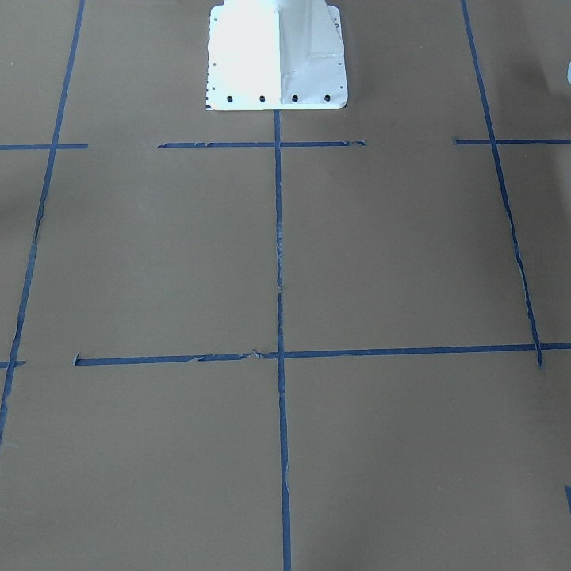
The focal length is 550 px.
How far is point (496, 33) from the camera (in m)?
1.14
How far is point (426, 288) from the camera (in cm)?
89.5
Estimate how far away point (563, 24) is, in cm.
115.7
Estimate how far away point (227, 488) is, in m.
0.76
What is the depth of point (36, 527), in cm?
72.8
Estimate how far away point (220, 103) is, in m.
1.02
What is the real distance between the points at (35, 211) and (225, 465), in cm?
53.6
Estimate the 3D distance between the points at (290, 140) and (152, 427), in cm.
55.3
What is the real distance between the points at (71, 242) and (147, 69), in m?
0.39
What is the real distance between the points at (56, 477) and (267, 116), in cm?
69.4
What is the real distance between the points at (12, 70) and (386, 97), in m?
0.72
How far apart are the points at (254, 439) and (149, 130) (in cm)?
59.6
